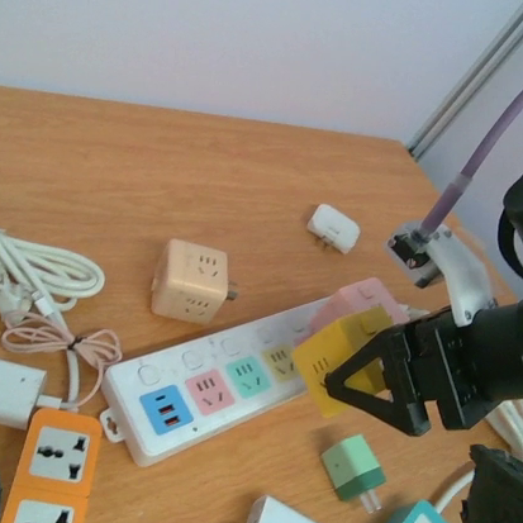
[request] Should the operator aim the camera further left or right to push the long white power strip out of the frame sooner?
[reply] right
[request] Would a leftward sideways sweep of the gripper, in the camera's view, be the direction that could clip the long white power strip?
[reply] yes
